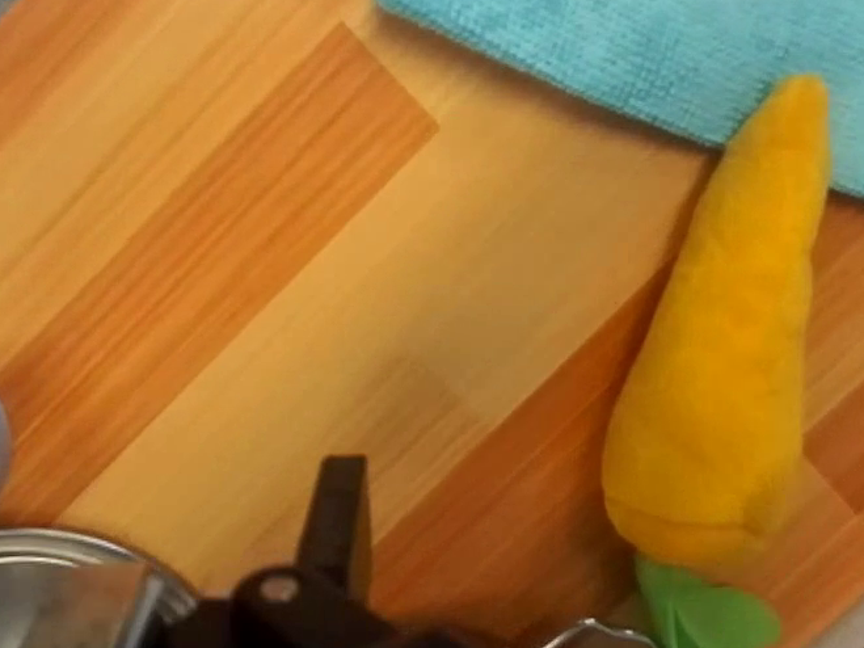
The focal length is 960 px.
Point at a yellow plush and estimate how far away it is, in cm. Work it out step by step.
Location: (707, 420)
Endpoints: (674, 565), (796, 76)
Size in pixels = √((796 − 674)² + (565 − 76)²) = 504 px
Real size ≈ 10.6 cm
Depth = focal length × real size ÷ size in pixels = 960 × 10.6 ÷ 504 = 20.2 cm
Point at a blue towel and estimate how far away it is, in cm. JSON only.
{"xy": [660, 7], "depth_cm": 20.0}
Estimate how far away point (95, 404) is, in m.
0.22
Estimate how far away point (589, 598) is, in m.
0.25
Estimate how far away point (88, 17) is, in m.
0.19
